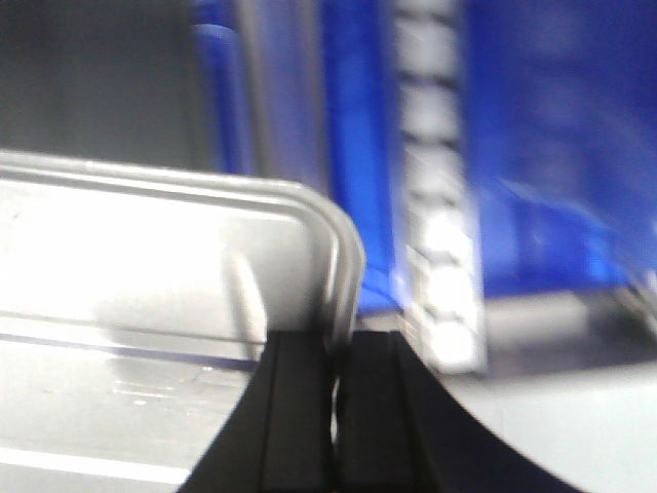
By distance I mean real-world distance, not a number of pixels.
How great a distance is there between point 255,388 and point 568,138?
9.99 inches

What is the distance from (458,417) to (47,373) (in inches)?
4.49

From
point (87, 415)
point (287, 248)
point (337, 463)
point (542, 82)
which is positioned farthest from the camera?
point (542, 82)

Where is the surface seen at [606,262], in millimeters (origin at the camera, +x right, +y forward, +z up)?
(166, 305, -20)

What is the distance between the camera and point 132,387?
0.141 m

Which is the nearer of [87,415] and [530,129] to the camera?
[87,415]

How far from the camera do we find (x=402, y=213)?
0.291 m

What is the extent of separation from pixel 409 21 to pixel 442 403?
0.756 feet

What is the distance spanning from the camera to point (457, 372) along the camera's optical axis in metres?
0.297

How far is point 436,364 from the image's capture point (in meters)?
0.294

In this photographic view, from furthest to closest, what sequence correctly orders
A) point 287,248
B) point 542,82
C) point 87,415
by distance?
1. point 542,82
2. point 87,415
3. point 287,248

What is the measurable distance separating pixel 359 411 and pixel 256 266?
0.154 ft

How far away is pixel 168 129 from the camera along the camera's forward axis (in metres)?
0.282

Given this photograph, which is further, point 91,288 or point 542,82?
point 542,82

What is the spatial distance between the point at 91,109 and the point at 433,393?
0.869ft

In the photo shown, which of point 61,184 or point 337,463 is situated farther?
point 61,184

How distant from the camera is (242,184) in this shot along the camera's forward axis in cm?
11.8

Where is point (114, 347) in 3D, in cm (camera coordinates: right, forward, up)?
(-5.5, 13.2, -3.1)

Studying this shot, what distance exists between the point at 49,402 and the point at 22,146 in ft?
0.618

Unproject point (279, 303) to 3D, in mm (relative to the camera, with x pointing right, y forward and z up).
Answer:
(-11, 120, -17)

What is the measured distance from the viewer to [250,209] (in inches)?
4.69

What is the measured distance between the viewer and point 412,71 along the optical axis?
0.273 metres

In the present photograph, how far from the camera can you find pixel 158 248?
12.2cm
